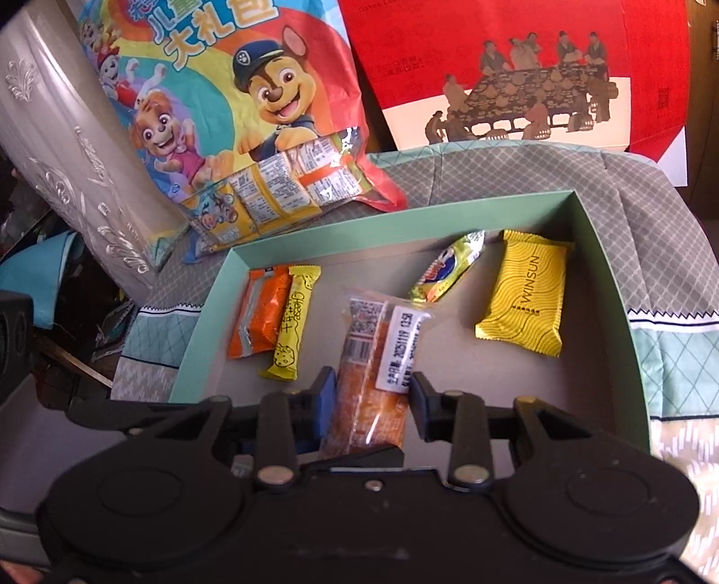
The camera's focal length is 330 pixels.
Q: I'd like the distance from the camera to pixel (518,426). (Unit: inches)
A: About 3.0 inches.
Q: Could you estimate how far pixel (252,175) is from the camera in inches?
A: About 15.3 inches.
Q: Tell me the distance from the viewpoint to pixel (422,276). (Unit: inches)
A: About 12.7 inches.
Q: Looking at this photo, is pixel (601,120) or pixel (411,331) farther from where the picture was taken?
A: Pixel (601,120).
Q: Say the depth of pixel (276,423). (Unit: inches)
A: About 2.9 inches.
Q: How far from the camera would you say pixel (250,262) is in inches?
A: About 15.6 inches.
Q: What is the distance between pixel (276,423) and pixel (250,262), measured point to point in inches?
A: About 14.0 inches.
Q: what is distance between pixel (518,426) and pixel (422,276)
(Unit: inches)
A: About 9.9 inches.
